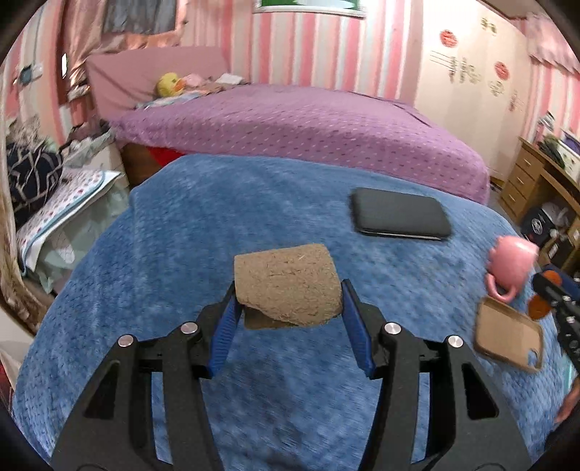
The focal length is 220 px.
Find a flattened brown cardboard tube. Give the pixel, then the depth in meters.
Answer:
(288,286), 0.104 meters

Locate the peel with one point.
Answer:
(538,308)

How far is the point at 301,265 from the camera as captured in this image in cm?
11.3

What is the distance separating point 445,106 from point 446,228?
224.9cm

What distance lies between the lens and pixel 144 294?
0.184 meters

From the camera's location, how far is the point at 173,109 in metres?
1.005

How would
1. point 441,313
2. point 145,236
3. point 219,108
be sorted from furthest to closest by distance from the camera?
point 219,108
point 145,236
point 441,313

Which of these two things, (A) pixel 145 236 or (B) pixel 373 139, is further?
(B) pixel 373 139

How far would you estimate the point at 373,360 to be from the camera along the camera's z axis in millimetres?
62

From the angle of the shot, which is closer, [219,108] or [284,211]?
[284,211]

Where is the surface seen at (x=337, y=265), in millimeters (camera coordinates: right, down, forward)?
(50, 37, 233)

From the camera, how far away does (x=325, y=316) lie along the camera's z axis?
0.101 meters

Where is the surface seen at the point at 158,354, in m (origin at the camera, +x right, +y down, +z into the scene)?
(-0.048, 0.045, 0.062)

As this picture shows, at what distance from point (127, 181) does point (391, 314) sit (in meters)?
1.558

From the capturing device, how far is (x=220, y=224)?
26.6 cm

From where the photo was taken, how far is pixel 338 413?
0.402 feet

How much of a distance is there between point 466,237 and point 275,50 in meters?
2.882

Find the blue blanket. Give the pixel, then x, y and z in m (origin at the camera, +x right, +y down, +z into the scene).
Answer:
[174, 253], at (-0.128, 0.026, 0.225)

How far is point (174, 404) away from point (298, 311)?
0.069 m

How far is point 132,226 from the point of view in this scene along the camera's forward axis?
0.249m
